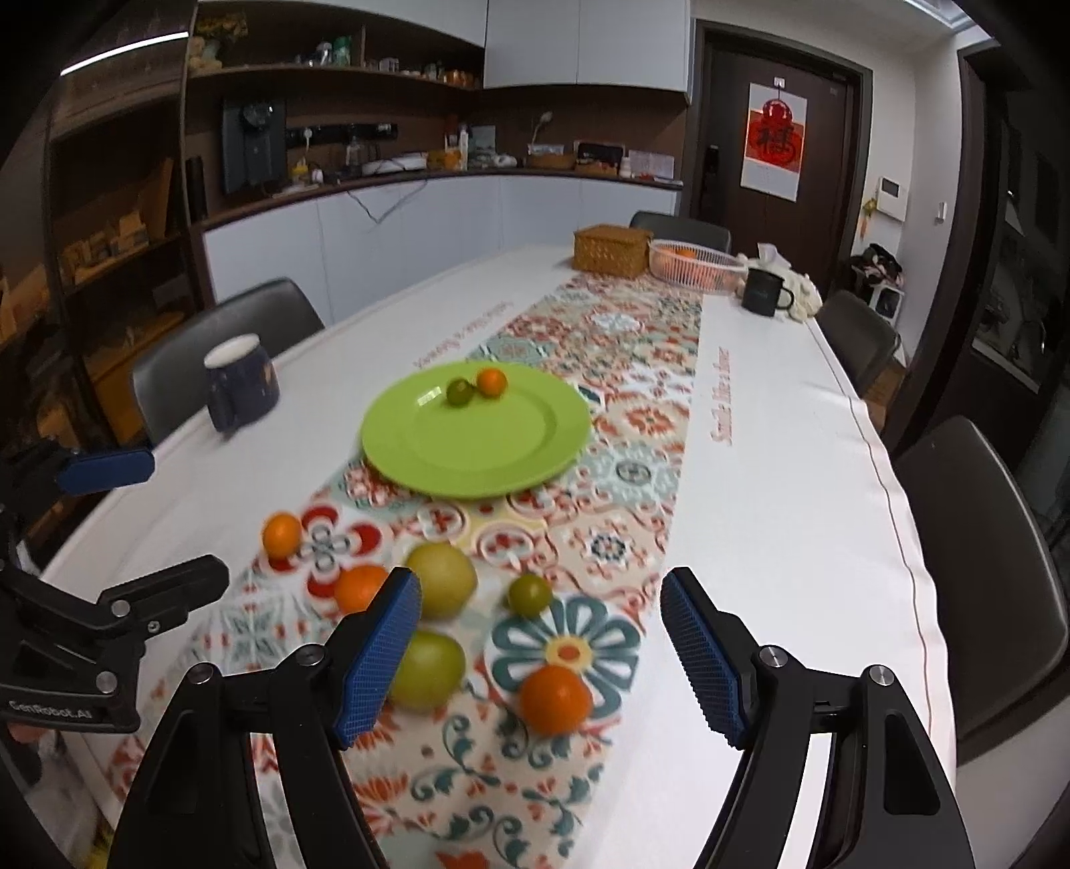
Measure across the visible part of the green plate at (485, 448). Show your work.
Physical size ~ 21.5 cm
Edge pixels: (361, 430), (588, 430)
Size in the image = 588 - 361 = 227 px
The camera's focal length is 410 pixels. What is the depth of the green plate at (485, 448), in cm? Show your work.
Distance from the camera = focal length * physical size / size in the image = 410 * 21.5 / 227 = 38.8 cm
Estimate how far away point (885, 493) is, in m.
0.35
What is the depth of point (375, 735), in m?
0.18
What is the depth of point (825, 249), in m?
1.70
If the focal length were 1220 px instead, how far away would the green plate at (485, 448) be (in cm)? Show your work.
Distance from the camera = focal length * physical size / size in the image = 1220 * 21.5 / 227 = 115.6 cm
